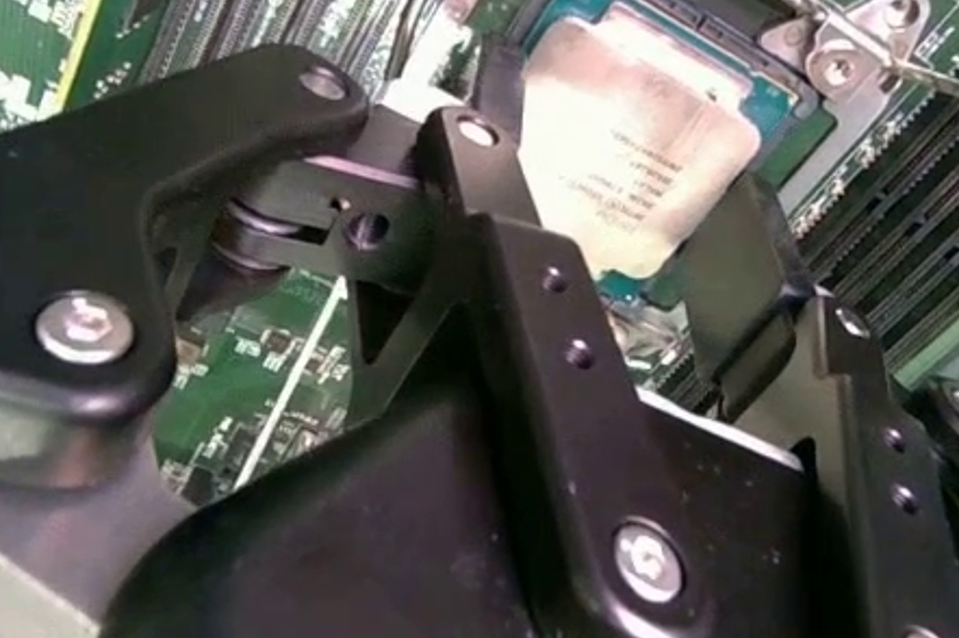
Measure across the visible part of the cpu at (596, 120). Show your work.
Real size ≈ 4.2 cm
Opposite edges: (522, 74), (719, 197)
Size in the image = √((719 − 522)² + (197 − 74)²) = 232 px
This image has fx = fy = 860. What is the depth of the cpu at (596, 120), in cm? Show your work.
Depth = focal length × real size / size in the image = 860 × 4.2 / 232 = 15.6 cm
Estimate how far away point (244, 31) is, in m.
0.15
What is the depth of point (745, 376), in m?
0.13
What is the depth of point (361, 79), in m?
0.15
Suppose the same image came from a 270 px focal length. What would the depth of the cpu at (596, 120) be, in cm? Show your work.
Depth = focal length × real size / size in the image = 270 × 4.2 / 232 = 4.9 cm
